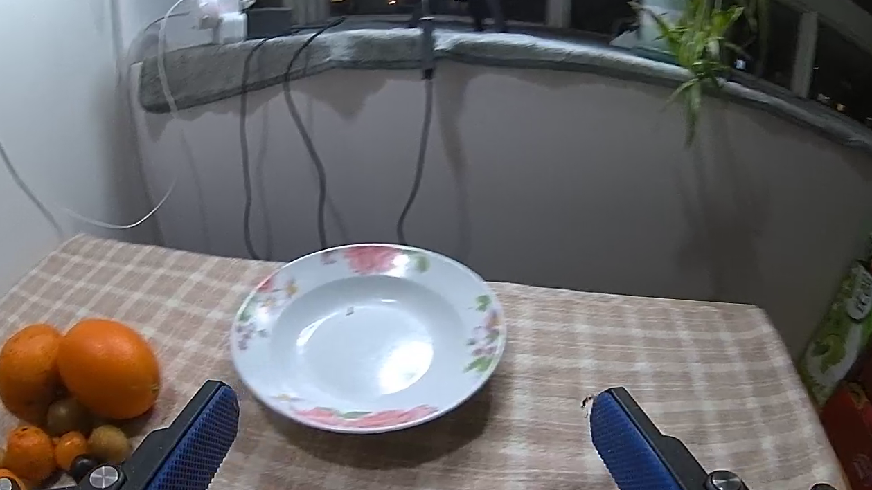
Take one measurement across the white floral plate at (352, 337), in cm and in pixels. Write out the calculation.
True size ≈ 17.4 cm
Edges: (230, 339), (504, 339)
Size in pixels = 504 − 230 = 274 px
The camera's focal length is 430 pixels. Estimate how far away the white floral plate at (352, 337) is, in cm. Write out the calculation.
Depth = focal length × true size / size in pixels = 430 × 17.4 / 274 = 27.3 cm
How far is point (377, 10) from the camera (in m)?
1.102
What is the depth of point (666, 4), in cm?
37.9
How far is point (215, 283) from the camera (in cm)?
35.6
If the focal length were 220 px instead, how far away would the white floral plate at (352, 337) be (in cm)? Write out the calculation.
Depth = focal length × true size / size in pixels = 220 × 17.4 / 274 = 14.0 cm
